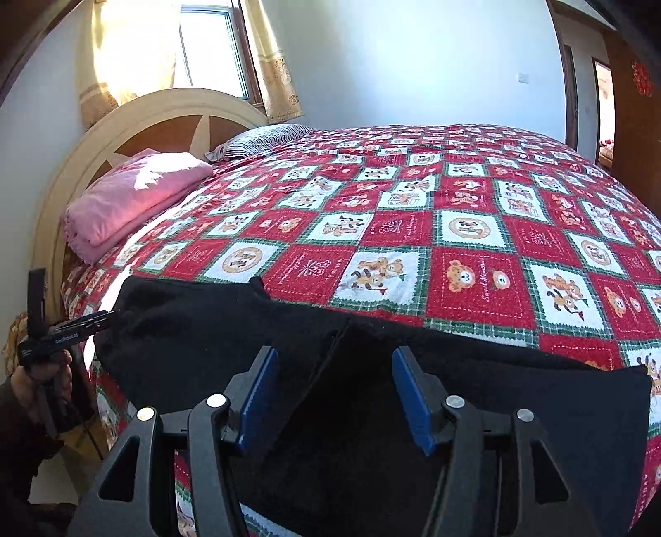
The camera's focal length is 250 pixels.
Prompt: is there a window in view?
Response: Yes, there's a window between the curtains.

Prompt: Is the folded pink blanket at pixel (131, 193) less than 32 centimetres from the camera? (yes/no)
Response: No

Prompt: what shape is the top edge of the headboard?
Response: curved, like an arch

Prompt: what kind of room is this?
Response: a bedroom

Prompt: Distance of the cream headboard at pixel (165, 112) from the lens?
Response: 84.6 centimetres

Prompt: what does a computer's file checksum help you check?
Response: It helps you check that a file hasn't been corrupted or changed.

Prompt: what depth is the striped pillow at pixel (265, 139) at
Response: 114.6 centimetres

